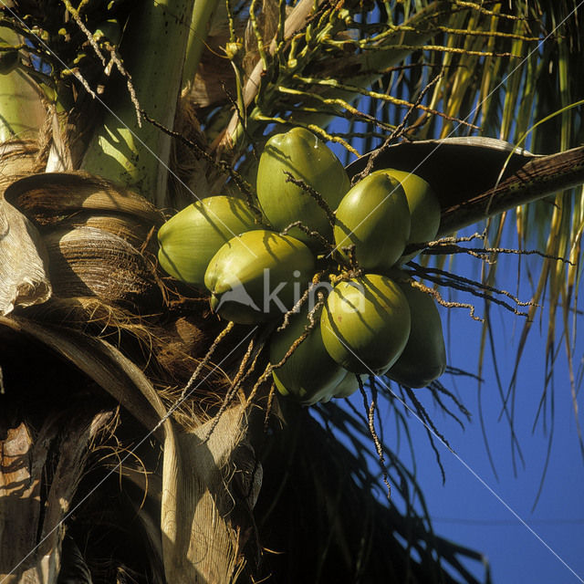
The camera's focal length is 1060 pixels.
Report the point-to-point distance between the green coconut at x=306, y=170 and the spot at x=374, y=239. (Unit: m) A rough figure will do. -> Straight-line distance, the green coconut at x=306, y=170 to the spot at x=374, y=239: 0.2 m.
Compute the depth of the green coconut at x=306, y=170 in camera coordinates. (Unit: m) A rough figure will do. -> The camera is separated from the green coconut at x=306, y=170 by 2.1 m.
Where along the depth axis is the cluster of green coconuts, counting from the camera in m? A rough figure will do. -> The depth of the cluster of green coconuts is 2.1 m.
